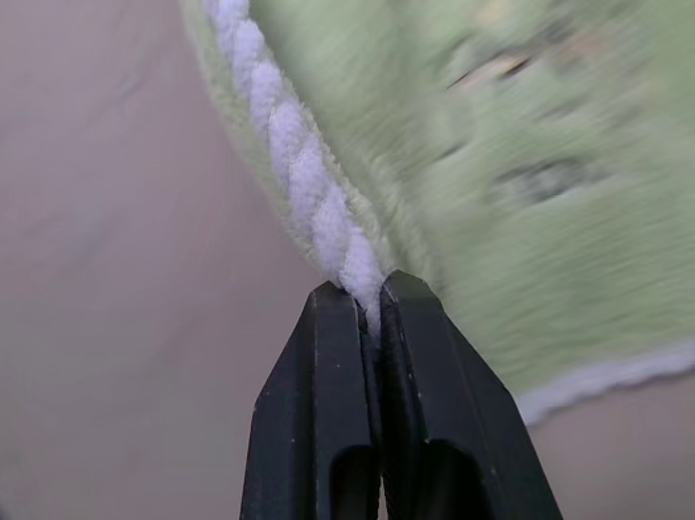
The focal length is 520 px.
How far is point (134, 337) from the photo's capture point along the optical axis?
11.0cm

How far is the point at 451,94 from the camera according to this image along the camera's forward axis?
0.406ft

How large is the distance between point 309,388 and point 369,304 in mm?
21

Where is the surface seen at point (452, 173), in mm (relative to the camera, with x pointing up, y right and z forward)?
(19, 24, 118)

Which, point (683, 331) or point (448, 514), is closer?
point (448, 514)

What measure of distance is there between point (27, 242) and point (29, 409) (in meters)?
0.037

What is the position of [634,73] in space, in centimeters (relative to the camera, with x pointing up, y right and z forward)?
(4.9, 7.5, 13.8)

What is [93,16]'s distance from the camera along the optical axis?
0.127 metres

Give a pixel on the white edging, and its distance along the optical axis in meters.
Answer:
(292,153), 0.093 meters

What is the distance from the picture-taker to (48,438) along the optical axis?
0.103 metres

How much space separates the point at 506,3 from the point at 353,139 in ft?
0.200

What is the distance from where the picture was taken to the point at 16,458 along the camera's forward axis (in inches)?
4.00

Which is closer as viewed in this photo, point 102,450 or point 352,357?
point 352,357

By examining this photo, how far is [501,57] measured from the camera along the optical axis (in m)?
0.130

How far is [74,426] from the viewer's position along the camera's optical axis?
0.343 ft

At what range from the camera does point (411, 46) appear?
0.404 ft

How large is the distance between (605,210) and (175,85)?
106mm

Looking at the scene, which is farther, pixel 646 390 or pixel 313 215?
pixel 646 390
